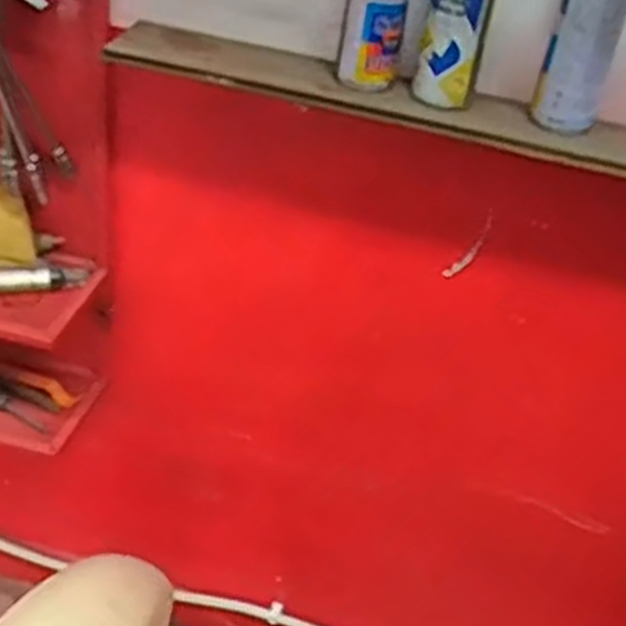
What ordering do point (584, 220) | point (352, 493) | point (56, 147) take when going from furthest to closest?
point (352, 493)
point (56, 147)
point (584, 220)

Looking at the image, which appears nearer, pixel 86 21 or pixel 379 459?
pixel 86 21

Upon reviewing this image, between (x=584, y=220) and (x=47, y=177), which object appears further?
(x=47, y=177)

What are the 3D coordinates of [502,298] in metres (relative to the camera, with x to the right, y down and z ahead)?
(0.237, -0.019, 1.233)

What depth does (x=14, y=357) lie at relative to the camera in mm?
1372

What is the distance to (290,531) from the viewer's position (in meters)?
1.558

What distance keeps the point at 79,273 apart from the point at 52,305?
3.52 inches

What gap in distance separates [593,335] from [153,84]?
2.002ft

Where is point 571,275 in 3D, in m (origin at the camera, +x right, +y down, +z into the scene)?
(0.303, -0.045, 1.162)

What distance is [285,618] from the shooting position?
5.372 ft

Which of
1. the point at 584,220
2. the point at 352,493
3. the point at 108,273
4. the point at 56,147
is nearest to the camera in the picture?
the point at 584,220

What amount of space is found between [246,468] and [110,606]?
605mm

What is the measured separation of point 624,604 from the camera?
1.458m

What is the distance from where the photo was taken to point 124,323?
1388mm

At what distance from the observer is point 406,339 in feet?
4.291

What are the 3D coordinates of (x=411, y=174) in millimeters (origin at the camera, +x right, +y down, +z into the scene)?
(110, -154, 1100)

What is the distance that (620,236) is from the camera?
1.082m

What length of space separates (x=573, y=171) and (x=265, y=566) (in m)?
0.869

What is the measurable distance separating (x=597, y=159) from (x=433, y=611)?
33.65 inches

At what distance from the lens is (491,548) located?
1.485m

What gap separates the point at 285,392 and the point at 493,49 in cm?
55.6

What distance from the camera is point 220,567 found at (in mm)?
1611

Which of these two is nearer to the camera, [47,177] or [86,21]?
[86,21]
